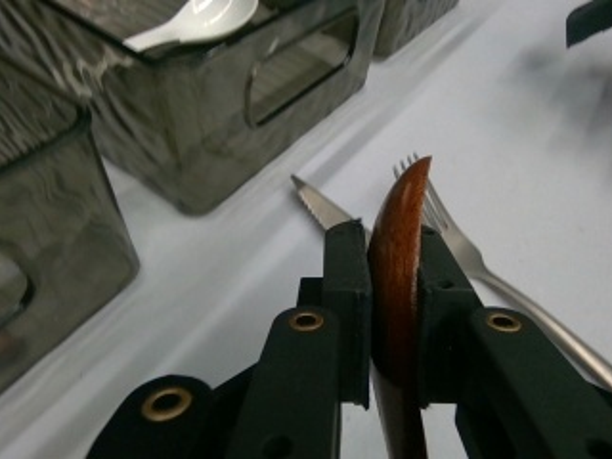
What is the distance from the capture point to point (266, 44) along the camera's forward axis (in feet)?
0.52

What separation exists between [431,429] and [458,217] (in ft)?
0.35

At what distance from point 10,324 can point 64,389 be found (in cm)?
3.2

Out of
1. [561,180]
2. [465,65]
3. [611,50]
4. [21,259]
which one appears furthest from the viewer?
[611,50]

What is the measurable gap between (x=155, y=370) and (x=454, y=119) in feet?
0.72

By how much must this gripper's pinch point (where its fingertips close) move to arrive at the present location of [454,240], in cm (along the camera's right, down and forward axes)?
(5.3, -0.2, 8.5)

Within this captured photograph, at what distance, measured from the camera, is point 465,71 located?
29.6 cm

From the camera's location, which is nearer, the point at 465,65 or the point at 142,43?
the point at 142,43

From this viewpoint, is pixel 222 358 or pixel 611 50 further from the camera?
pixel 611 50

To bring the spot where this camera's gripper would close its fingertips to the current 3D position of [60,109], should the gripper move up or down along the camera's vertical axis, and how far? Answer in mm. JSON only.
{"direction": "up", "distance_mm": 41}

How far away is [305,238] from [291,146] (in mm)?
60

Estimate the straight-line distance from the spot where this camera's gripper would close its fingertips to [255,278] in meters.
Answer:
0.08

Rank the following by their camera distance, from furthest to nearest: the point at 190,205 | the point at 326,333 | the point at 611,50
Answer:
the point at 611,50
the point at 190,205
the point at 326,333

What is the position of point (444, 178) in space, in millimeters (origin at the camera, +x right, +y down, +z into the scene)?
(78, -28, 226)

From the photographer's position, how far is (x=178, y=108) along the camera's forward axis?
14.5 centimetres

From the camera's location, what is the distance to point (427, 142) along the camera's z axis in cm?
24.3

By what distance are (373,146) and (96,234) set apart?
0.496 ft

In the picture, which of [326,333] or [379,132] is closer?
[326,333]

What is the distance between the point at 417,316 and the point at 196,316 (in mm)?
111

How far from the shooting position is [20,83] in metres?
0.13

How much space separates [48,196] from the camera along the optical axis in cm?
11.5

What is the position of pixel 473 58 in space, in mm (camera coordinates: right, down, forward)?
(129, -132, 309)

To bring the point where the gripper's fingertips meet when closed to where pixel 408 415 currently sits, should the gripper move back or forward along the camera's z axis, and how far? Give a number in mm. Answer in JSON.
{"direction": "back", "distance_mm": 37}

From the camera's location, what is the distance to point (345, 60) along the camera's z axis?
22.4 cm

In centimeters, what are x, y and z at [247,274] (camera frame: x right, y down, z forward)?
(-2.4, 1.9, 17.9)

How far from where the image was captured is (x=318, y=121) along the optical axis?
0.24m

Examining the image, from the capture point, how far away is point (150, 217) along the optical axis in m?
0.19
